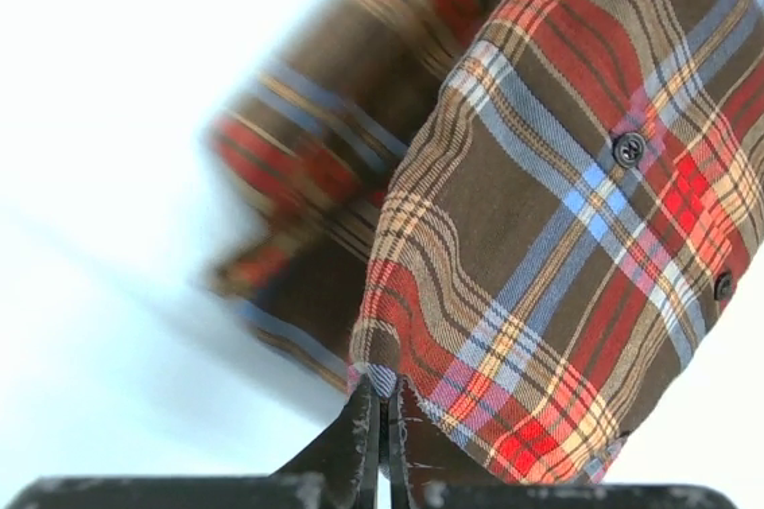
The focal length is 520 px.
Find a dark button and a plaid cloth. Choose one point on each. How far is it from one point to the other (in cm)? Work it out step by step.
Dark button: pixel (631, 147), depth ~ 22.0 cm
Plaid cloth: pixel (433, 140), depth ~ 18.8 cm
Gap across the image ~ 8.8 cm
Depth gap = 22.0 - 18.8 = 3.2 cm
Straight-line distance = sqrt(gap across the image**2 + depth gap**2) = sqrt(8.8**2 + 3.2**2) = 9.4 cm
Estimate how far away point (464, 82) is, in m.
0.186
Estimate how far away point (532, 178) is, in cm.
20.7
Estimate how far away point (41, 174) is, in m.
0.206
